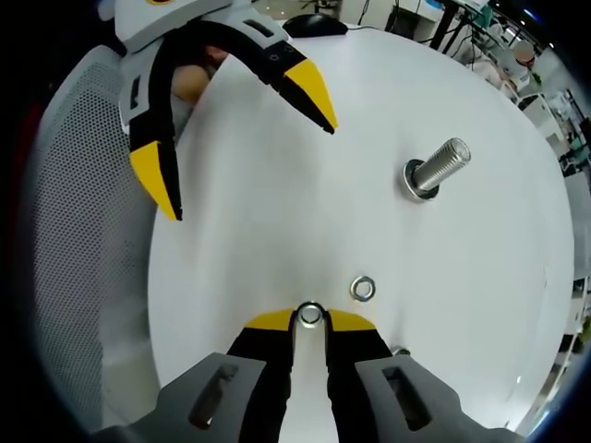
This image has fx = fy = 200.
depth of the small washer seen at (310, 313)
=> Estimated at 12.5 cm.
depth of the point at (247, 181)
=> Estimated at 14.5 cm.
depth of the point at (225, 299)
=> Estimated at 12.9 cm.
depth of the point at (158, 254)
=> Estimated at 13.5 cm.
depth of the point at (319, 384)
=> Estimated at 11.5 cm.
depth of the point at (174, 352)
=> Estimated at 11.9 cm.
